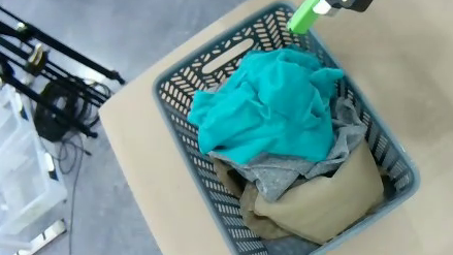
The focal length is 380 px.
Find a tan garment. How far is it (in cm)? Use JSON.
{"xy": [319, 208], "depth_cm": 41.9}
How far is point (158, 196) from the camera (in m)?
0.575
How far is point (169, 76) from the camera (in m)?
0.487
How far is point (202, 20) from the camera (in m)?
1.684
